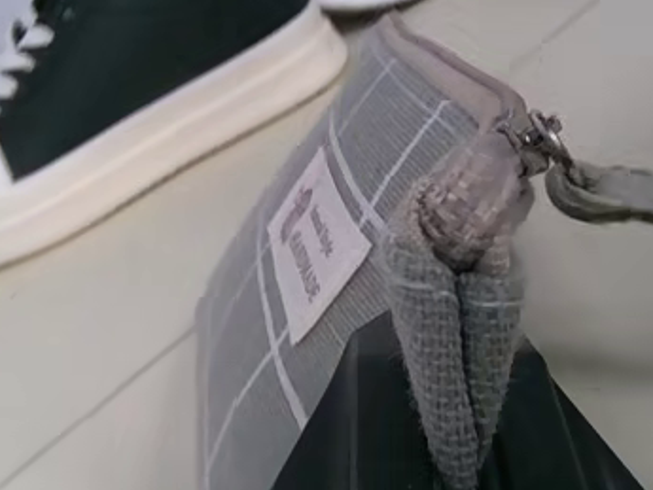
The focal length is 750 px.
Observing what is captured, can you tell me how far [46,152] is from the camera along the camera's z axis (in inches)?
14.85

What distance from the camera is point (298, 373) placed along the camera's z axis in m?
0.13

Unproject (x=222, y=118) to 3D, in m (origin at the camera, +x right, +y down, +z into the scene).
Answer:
(-0.054, -0.066, 0.394)

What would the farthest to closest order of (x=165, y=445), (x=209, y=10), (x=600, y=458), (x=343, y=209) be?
1. (x=209, y=10)
2. (x=165, y=445)
3. (x=343, y=209)
4. (x=600, y=458)

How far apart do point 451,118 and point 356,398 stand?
0.194 feet

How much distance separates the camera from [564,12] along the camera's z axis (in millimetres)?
367

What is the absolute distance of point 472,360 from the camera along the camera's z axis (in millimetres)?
63

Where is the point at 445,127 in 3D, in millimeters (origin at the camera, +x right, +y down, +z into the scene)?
(18, -18, 113)

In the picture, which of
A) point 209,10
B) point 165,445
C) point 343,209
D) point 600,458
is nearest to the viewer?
point 600,458

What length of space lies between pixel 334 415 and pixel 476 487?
1.4 centimetres

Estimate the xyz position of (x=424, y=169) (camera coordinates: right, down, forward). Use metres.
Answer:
(0.015, -0.012, 0.115)

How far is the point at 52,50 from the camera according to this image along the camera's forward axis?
0.38 meters

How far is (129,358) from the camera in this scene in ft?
0.89

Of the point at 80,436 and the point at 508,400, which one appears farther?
the point at 80,436

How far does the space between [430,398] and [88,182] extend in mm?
348

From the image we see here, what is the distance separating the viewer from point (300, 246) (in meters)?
0.14

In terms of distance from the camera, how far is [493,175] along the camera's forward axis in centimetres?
6.9

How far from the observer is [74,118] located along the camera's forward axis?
0.38m

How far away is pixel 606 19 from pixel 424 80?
0.826 feet

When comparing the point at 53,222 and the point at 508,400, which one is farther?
the point at 53,222

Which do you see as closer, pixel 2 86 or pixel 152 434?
pixel 152 434

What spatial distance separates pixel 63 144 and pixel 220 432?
26.8 cm
